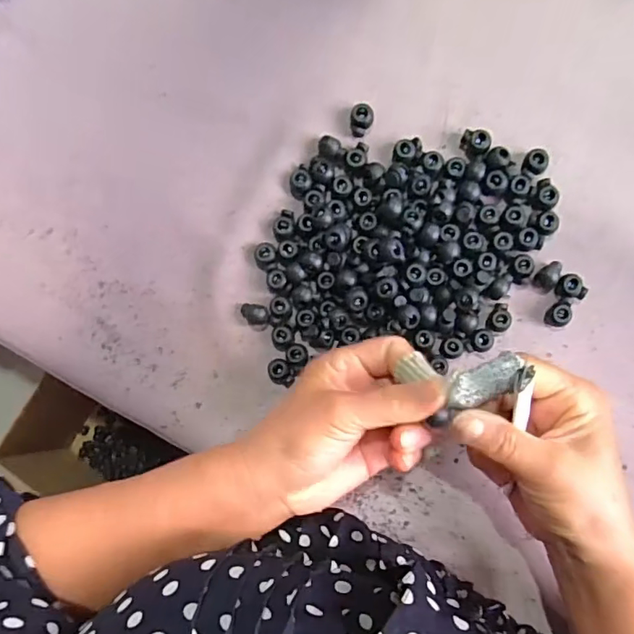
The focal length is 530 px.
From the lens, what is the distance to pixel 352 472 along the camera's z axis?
303 millimetres

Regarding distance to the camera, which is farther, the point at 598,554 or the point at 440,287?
the point at 440,287

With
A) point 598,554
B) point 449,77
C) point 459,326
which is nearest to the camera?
point 598,554

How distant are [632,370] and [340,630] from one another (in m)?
0.266

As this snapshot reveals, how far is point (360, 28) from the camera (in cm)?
40.8

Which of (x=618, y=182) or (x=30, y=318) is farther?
(x=30, y=318)

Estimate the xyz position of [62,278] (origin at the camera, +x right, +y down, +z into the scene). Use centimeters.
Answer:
(-18.5, -2.2, 40.9)

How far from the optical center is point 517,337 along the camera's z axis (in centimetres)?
36.5

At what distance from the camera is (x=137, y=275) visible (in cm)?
40.4

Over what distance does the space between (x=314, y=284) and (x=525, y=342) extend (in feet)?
0.496

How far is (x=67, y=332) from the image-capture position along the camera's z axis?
0.401 m

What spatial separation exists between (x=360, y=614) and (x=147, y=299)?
0.878 ft

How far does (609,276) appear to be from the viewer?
1.176ft

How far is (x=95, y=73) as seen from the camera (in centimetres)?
43.5

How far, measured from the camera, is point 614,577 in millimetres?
255

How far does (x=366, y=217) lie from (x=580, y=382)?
17.9 centimetres

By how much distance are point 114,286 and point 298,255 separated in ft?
0.454

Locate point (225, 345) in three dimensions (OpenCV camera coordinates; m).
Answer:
(-0.065, 0.025, 0.385)

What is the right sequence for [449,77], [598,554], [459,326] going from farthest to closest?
[449,77] → [459,326] → [598,554]

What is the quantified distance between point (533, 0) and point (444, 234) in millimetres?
170

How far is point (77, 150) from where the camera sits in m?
0.427

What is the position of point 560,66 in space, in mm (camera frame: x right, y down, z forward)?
(166, -162, 394)

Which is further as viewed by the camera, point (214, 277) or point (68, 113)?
point (68, 113)
